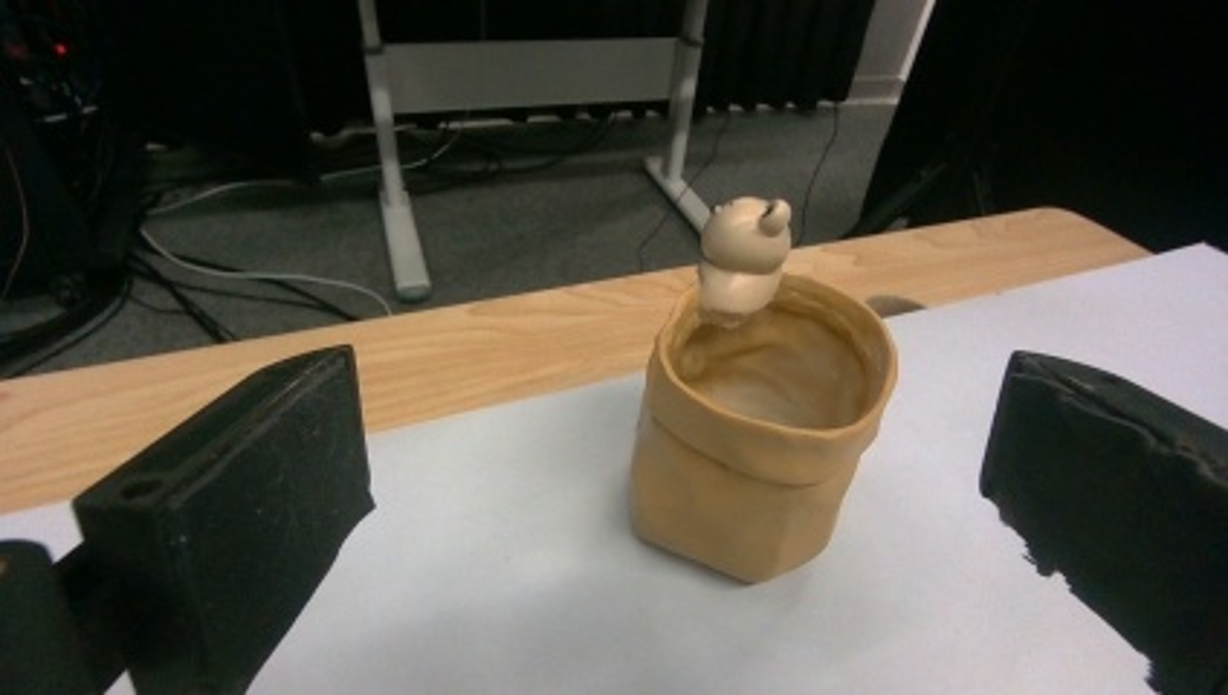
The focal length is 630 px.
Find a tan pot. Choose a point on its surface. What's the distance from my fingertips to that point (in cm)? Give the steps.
Where the fingertips would meet: at (667, 390), depth: about 11.4 cm
Tan pot: at (766, 392), depth: about 23.0 cm
Ahead = object depth - fingertip depth = 23.0 - 11.4 = 11.6 cm
Right of the fingertips: about 4.6 cm
Down from the fingertips: about 0.8 cm
Straight-line distance = sqrt(ahead^2 + right^2 + down^2) = sqrt(11.6^2 + 4.6^2 + 0.8^2) = 12.5 cm
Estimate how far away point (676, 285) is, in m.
0.375
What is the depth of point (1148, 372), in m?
0.314
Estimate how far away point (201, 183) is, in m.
1.651
